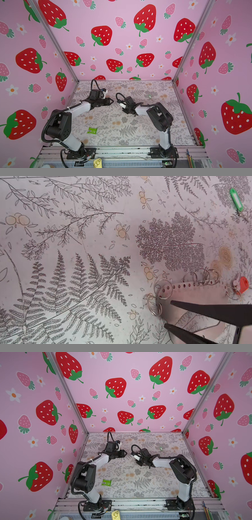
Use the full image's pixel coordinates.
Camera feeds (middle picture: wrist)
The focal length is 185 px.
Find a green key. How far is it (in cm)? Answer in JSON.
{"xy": [236, 198], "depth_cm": 38.4}
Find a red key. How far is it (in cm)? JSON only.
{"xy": [243, 284], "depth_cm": 33.8}
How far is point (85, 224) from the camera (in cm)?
20.3
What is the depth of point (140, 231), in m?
0.240
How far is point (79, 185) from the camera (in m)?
0.208
